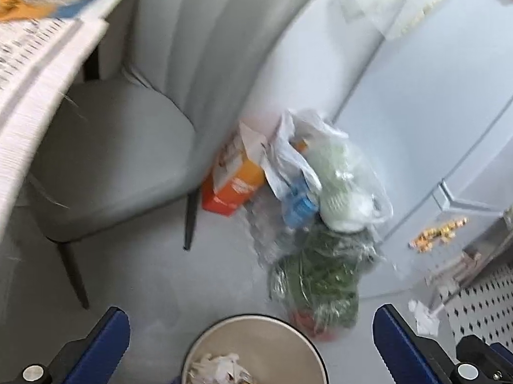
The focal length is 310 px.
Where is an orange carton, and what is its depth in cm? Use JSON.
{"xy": [234, 179], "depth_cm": 98.7}
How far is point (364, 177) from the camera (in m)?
0.791
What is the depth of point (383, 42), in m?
0.782
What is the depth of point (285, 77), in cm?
92.3
